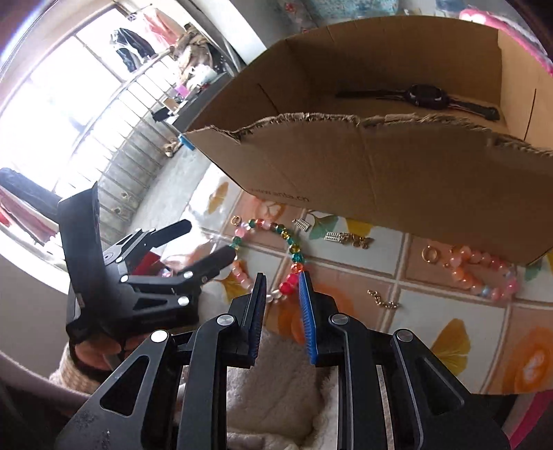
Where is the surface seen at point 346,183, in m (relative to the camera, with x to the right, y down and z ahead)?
(0.040, -0.027, 0.127)

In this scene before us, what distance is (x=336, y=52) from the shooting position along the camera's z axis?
0.679 ft

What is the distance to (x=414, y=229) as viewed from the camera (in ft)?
0.44

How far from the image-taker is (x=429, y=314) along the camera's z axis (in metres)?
0.11

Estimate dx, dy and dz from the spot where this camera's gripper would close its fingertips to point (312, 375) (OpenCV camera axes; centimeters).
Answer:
(2.3, 8.0, 0.8)

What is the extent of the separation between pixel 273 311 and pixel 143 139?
100.54 inches

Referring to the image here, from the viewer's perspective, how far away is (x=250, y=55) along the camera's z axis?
4.204 ft

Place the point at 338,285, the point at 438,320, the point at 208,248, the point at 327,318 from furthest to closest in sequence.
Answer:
the point at 208,248, the point at 338,285, the point at 438,320, the point at 327,318

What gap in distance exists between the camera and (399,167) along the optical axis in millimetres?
90

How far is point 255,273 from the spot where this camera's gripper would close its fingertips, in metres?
0.07

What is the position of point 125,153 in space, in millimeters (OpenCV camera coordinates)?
(-1734, -815, 1758)

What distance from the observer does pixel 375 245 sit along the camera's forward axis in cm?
15.4

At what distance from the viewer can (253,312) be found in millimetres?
87

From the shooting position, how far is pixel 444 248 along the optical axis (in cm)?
12.4

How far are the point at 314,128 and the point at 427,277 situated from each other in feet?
0.41

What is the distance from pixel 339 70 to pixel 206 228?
0.29 metres

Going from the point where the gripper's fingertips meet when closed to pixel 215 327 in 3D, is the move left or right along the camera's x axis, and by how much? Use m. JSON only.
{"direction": "left", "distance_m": 0.027}

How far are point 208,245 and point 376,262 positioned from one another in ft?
0.63

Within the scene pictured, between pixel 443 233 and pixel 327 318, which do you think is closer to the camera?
pixel 327 318

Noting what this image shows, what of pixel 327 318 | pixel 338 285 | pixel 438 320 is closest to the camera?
pixel 327 318

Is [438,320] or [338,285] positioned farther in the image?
[338,285]

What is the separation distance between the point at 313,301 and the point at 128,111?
263.7 centimetres

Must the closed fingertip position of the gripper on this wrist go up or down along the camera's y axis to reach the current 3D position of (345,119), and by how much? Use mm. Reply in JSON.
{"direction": "up", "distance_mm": 82}

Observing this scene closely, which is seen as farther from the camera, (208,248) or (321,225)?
(208,248)

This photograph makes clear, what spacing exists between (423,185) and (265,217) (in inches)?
6.41

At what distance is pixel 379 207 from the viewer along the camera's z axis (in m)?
0.13

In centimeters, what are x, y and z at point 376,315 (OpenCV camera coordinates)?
(6.6, 6.2, 13.0)
